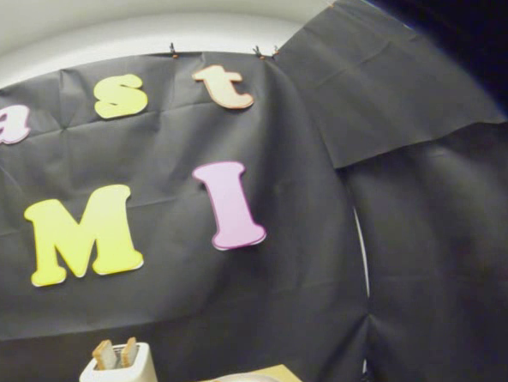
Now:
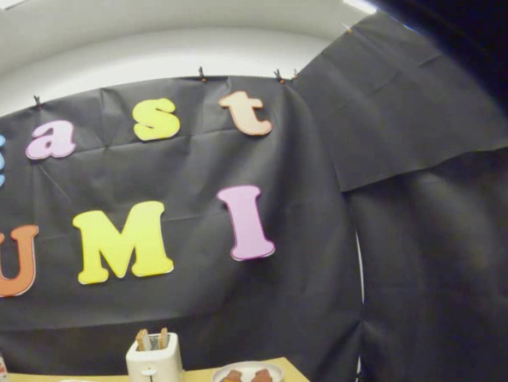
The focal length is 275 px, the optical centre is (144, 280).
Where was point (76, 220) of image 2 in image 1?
[28, 211]
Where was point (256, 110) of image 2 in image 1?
[235, 83]
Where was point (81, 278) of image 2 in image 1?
[35, 279]
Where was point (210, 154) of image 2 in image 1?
[183, 130]
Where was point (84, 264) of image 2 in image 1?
[38, 263]
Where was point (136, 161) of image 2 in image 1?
[97, 142]
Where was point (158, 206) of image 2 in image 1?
[123, 190]
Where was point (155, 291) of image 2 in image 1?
[123, 291]
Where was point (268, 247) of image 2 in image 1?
[257, 233]
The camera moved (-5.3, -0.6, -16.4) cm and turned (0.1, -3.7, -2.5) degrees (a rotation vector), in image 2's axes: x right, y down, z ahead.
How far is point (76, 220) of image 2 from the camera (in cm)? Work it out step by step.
Same point in image 1: (28, 211)
Lens distortion: too large to triangulate
Estimated depth ≈ 99.9 cm
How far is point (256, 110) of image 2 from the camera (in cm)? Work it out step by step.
Same point in image 1: (235, 83)
Lens distortion: too large to triangulate
Estimated depth ≈ 89.7 cm
